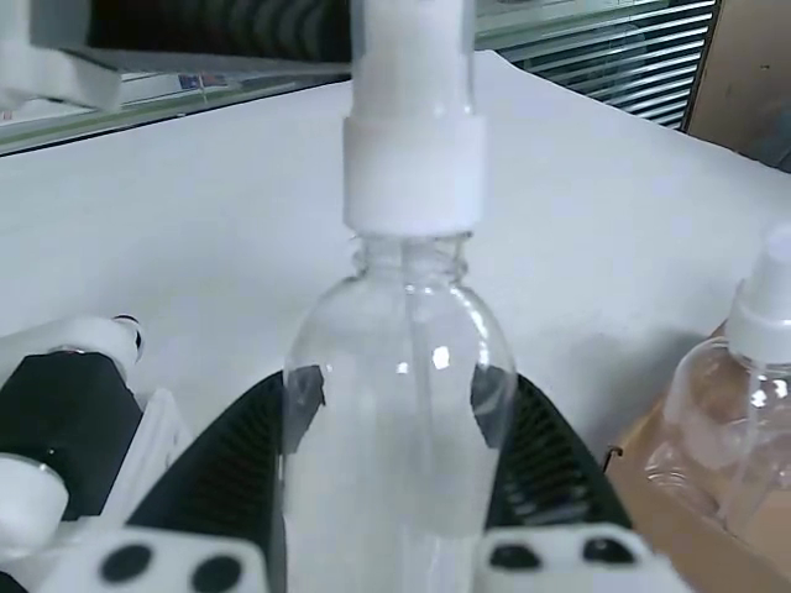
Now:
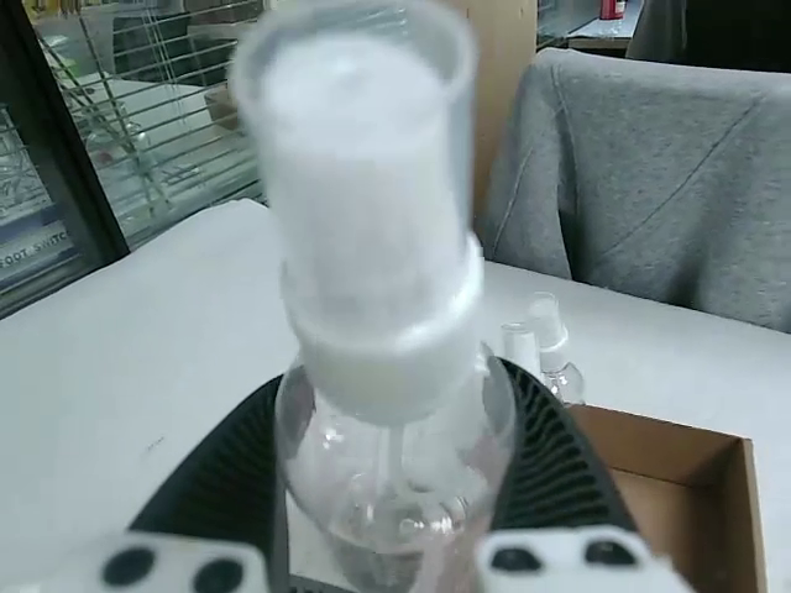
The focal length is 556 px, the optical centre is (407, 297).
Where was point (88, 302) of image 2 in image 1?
[317, 118]
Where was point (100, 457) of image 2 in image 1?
[307, 242]
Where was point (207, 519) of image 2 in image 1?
on the gripper
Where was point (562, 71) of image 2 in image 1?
out of view
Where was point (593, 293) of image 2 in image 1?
out of view
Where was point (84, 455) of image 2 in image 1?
[293, 236]
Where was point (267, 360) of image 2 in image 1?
[480, 205]
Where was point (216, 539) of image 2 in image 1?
on the gripper
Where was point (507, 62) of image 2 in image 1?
out of view
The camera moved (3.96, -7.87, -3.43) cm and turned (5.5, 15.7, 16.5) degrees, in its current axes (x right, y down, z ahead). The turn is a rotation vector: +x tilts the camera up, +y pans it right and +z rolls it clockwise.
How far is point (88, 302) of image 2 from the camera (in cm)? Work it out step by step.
Match in image 1: (317, 118)
Lens distortion: small
Corrected for the turn = (317, 118) rotated by (-5.5, -15.7, -16.5) degrees = (110, 218)
Disparity in y = 218 - 302 = -84 px
Pixels from centre = 218 - 297 = -79 px
Depth = (focal length * move down - pixels from centre * move ahead) / disparity = (556 * (-7.87) - (-79) * (-3.43)) / (-84) = (-4375.72 - 270.97) / (-84) = -4646.69 / (-84) = 55.3 cm
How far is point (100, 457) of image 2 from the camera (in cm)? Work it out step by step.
Match in image 1: (307, 242)
Lens distortion: small
Corrected for the turn = (307, 242) rotated by (-5.5, -15.7, -16.5) degrees = (135, 349)
Disparity in y = 349 - 457 = -108 px
Pixels from centre = 349 - 297 = 52 px
Depth = (focal length * move down - pixels from centre * move ahead) / disparity = (556 * (-7.87) - 52 * (-3.43)) / (-108) = (-4375.72 - (-178.36)) / (-108) = -4197.36 / (-108) = 38.9 cm
